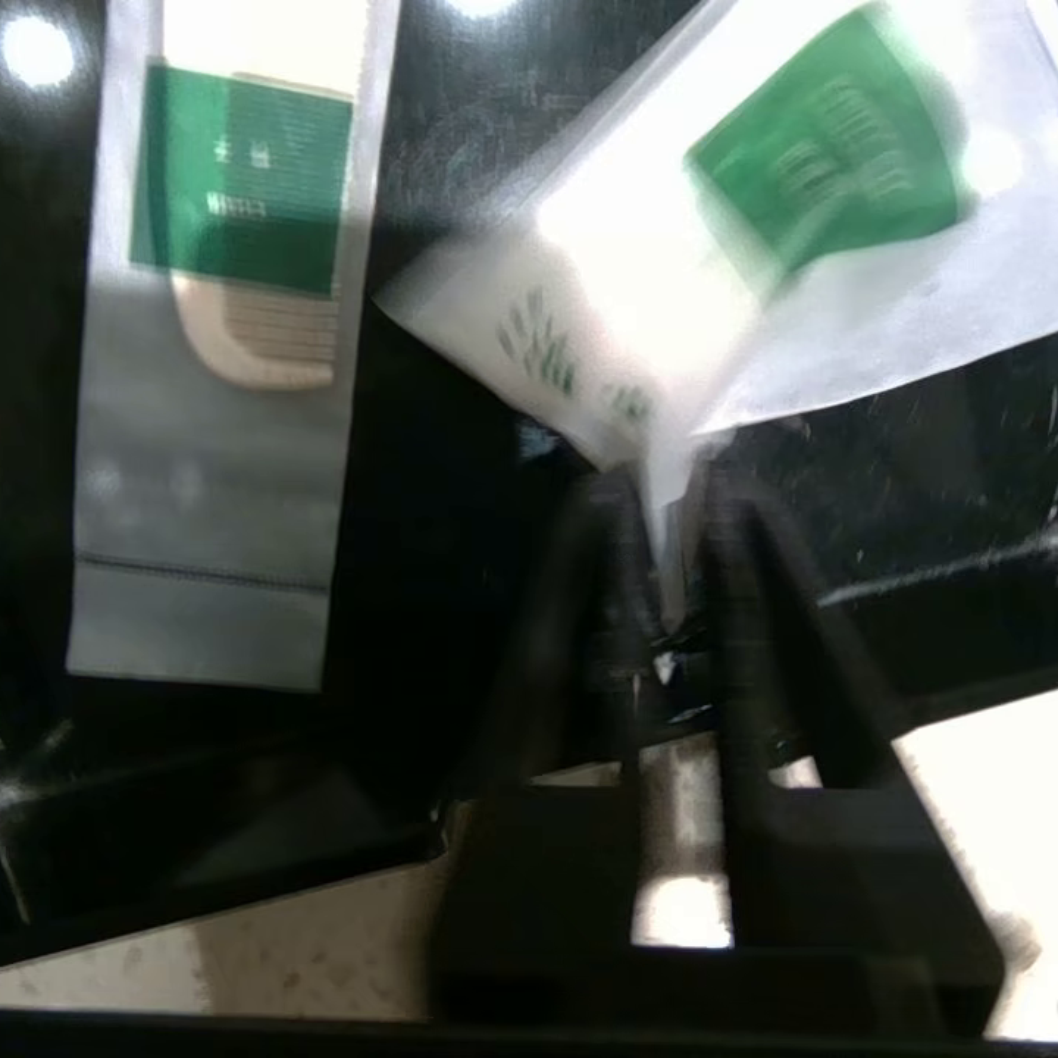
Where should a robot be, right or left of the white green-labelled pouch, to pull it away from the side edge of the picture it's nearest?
left

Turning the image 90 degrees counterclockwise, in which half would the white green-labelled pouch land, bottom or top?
top

